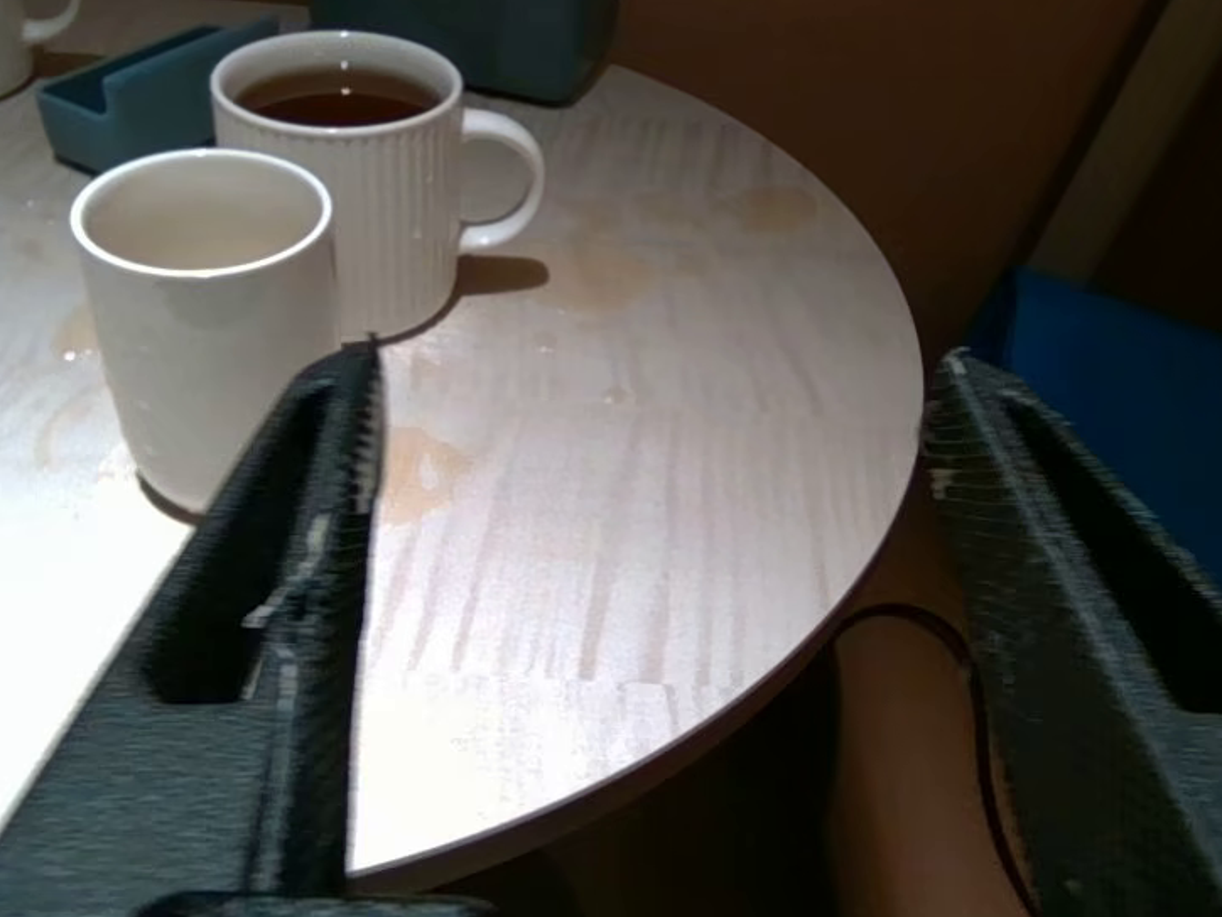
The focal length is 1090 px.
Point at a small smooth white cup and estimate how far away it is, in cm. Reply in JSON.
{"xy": [198, 222], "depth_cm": 34.0}
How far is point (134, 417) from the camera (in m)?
0.326
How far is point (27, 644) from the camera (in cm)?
31.6
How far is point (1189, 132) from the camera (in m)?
0.744
